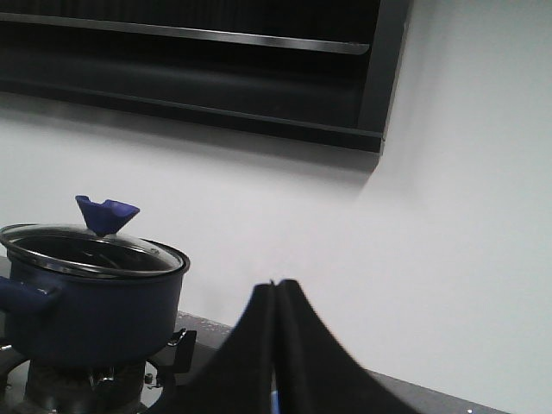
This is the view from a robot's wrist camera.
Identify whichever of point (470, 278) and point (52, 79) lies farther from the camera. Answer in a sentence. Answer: I'd go with point (52, 79).
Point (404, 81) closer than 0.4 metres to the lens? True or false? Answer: false
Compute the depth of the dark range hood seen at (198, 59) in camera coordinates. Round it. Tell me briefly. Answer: Depth: 0.65 metres.
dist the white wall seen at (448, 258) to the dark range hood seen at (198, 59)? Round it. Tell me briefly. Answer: 0.47 metres
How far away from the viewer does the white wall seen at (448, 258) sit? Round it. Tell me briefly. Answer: 0.58 metres.
